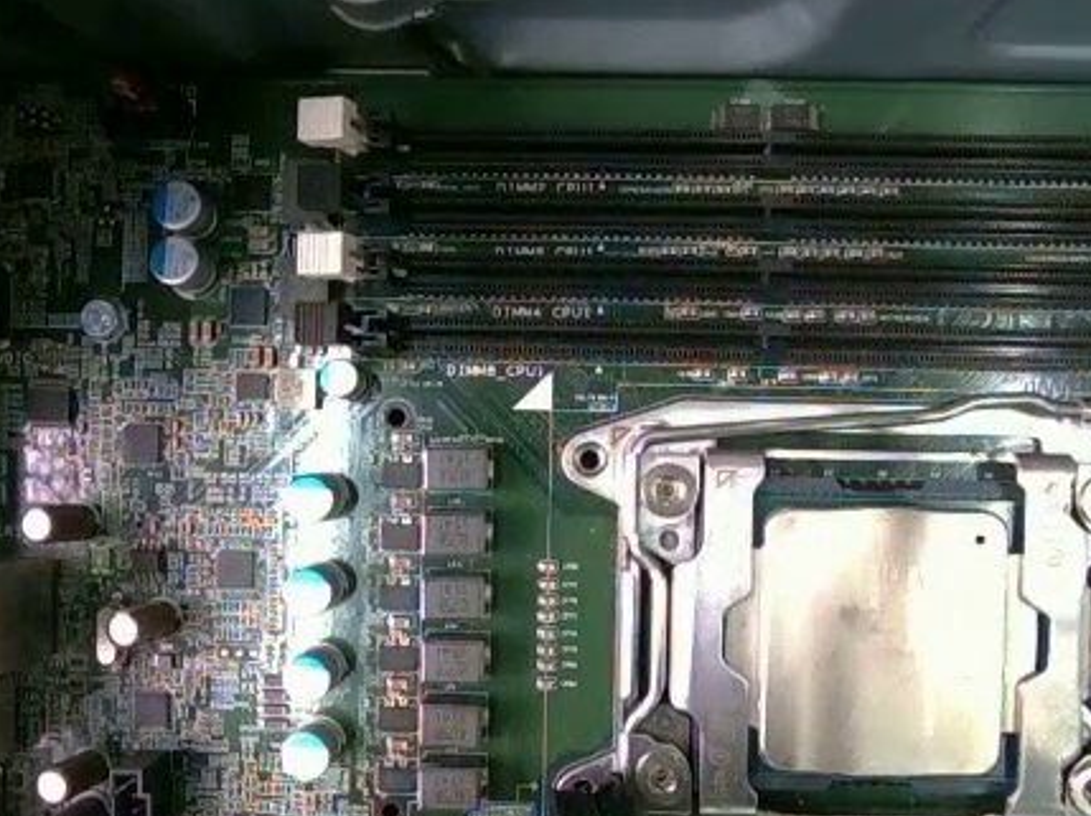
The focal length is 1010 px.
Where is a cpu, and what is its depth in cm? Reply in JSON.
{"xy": [883, 629], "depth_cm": 15.7}
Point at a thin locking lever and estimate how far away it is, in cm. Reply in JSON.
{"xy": [853, 415], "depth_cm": 16.2}
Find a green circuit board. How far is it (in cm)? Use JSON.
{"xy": [499, 430], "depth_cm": 16.7}
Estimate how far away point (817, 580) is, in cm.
15.8
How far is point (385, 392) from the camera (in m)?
0.17
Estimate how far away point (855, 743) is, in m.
0.16
